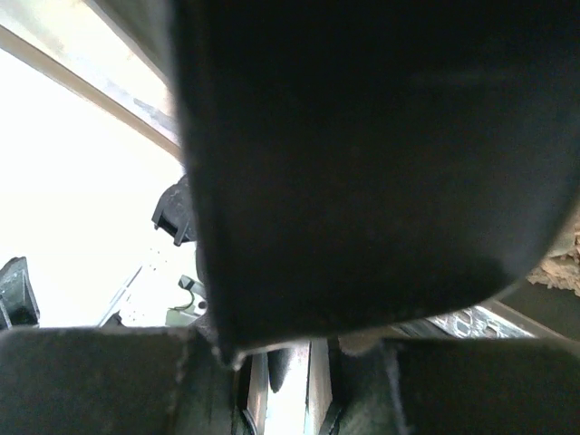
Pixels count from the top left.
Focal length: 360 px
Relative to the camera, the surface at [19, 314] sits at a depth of 12 in.
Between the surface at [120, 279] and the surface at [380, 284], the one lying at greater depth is the surface at [120, 279].
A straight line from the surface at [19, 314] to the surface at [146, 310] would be 11 in long.
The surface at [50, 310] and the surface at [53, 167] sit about 17 in from each other.
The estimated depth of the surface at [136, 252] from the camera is 38 in.
